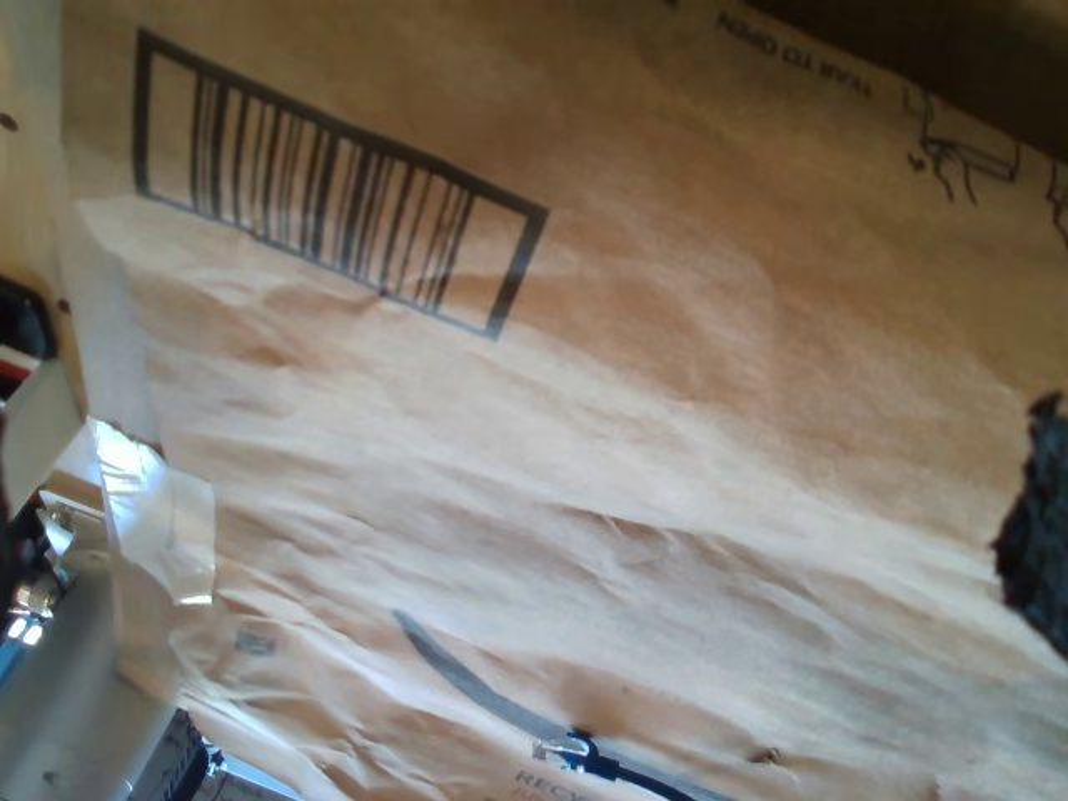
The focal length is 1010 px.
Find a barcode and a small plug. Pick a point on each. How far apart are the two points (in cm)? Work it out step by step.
Barcode: pixel (336, 186), depth ≈ 17.2 cm
Small plug: pixel (576, 753), depth ≈ 44.2 cm
Gap across the image ≈ 19.5 cm
Depth gap = 44.2 - 17.2 = 27.0 cm
Straight-line distance = √(gap across the image² + depth gap²) = √(19.5² + 27.0²) = 33.3 cm
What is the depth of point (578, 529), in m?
0.296
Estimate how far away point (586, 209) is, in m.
0.166
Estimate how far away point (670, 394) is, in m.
0.201
